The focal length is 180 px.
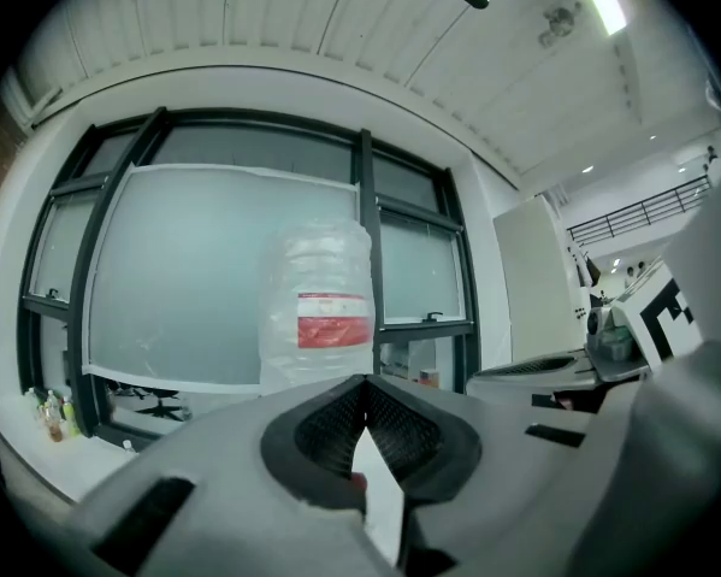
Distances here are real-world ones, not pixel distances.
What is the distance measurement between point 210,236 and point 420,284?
126.1 cm

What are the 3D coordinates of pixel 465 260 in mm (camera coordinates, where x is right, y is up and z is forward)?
(837, 222, 1325)

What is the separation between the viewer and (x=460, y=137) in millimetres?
1208

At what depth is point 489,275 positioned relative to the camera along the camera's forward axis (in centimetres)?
117.3

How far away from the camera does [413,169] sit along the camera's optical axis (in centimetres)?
148.3

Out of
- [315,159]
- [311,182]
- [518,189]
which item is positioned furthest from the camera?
[518,189]

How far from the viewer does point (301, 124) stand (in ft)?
3.44

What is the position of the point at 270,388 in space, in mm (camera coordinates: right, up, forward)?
(-170, -189, 298)

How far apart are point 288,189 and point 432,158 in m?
1.33

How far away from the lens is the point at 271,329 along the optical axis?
300 mm

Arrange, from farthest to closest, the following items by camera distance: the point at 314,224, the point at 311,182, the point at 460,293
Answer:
the point at 460,293 → the point at 311,182 → the point at 314,224

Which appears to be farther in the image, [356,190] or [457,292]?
[457,292]

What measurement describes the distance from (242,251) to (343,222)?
28.03 inches

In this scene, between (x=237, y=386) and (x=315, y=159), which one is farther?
(x=315, y=159)

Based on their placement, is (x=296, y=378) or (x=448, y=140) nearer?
(x=296, y=378)

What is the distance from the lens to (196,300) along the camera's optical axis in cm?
68.6

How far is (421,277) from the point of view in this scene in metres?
1.20

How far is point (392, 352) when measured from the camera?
1.21 metres

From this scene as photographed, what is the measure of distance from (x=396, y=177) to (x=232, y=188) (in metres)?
1.25

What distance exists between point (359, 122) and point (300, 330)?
155.8 centimetres

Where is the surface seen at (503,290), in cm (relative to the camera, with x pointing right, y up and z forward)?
(98.8, -1.8, 106.2)

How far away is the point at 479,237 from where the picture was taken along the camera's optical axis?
49.28 inches

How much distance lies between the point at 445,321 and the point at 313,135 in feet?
5.57
